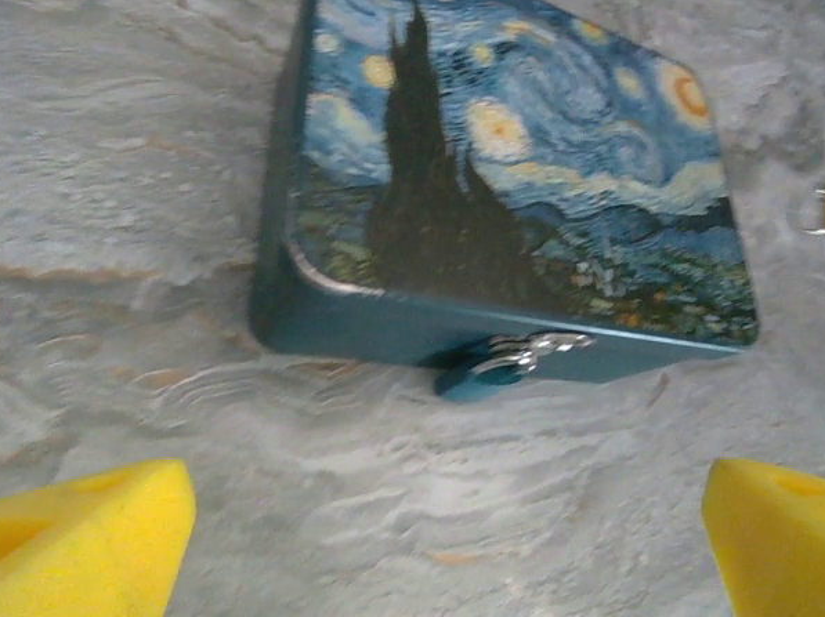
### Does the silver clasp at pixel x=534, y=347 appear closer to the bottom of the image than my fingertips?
no

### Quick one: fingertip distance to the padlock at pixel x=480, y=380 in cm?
10.1

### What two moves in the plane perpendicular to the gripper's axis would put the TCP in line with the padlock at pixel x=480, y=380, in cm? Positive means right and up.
(1.2, -4.2)

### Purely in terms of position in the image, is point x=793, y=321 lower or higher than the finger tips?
higher

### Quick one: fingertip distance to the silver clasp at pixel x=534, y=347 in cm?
8.8

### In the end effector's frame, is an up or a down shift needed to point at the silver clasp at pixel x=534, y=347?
down

